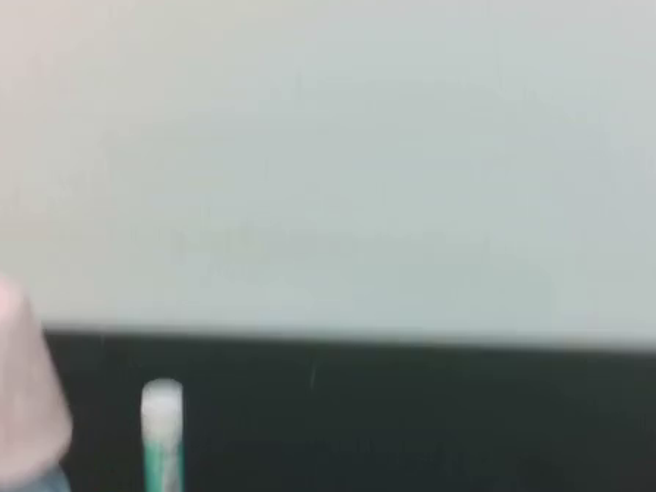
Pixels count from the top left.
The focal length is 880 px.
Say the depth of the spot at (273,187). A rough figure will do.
Somewhere near 52 centimeters.

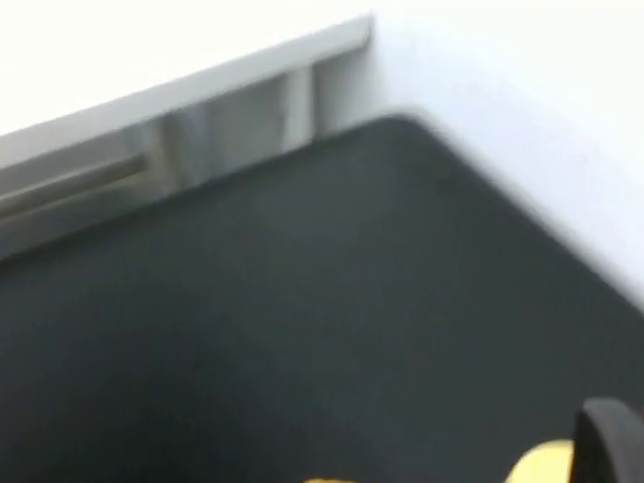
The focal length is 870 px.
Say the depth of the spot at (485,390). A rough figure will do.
Somewhere near 61 centimeters.

